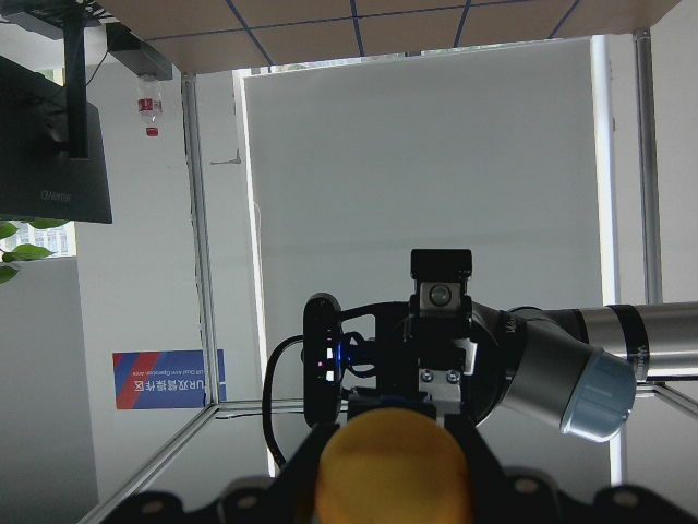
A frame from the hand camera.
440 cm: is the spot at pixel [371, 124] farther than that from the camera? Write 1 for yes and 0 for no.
0
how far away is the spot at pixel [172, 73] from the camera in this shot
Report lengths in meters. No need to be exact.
1.44 m
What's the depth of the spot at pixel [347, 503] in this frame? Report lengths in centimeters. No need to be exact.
12 cm
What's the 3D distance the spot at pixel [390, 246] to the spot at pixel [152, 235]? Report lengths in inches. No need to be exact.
47 in
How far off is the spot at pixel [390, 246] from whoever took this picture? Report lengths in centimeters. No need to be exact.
255 cm
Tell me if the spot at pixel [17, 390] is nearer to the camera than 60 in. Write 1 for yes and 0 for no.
0
